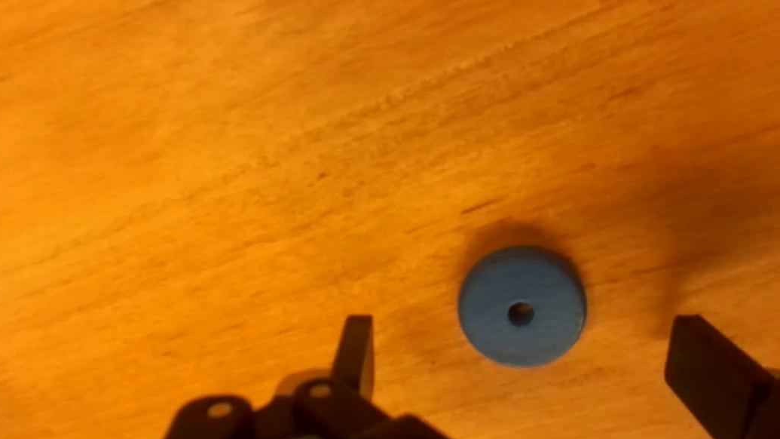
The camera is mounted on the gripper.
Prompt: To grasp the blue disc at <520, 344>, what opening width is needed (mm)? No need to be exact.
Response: 37

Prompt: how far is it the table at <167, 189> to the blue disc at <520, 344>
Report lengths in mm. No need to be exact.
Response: 121

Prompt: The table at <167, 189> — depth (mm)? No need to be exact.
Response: 177

